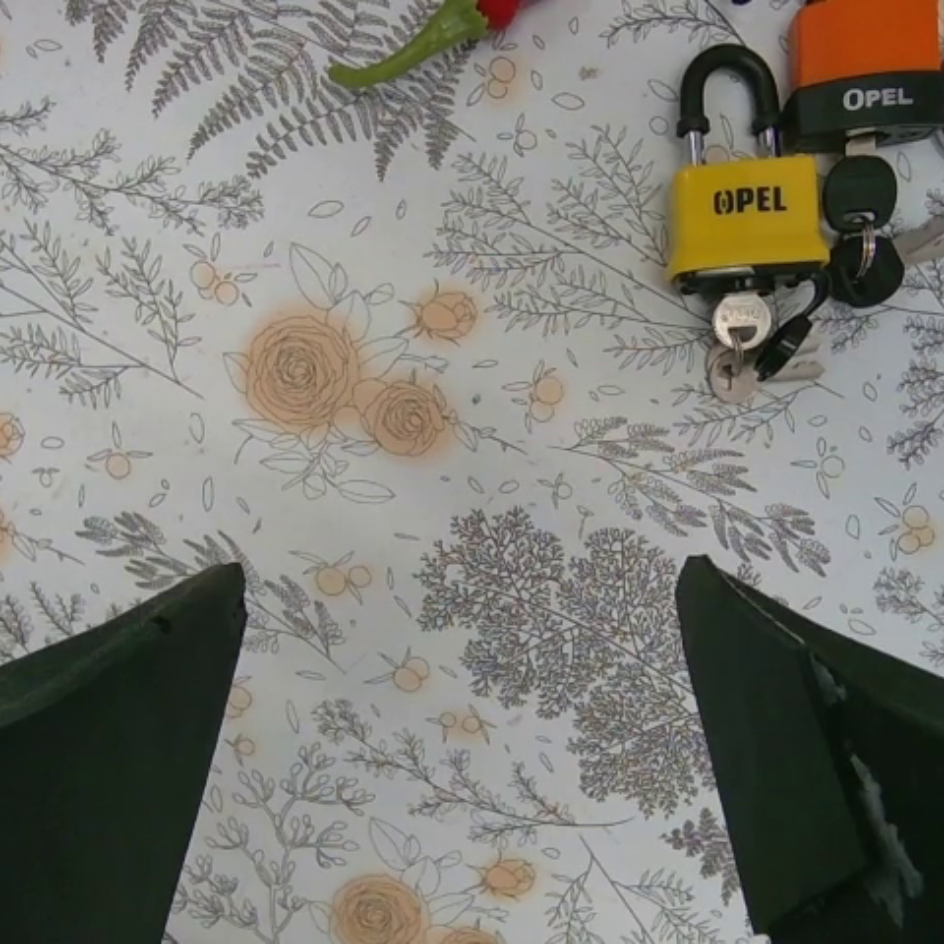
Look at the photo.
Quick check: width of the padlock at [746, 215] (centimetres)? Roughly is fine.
4 cm
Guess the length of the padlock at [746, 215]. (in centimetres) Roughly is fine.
8 cm
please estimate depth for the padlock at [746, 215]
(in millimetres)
239 mm
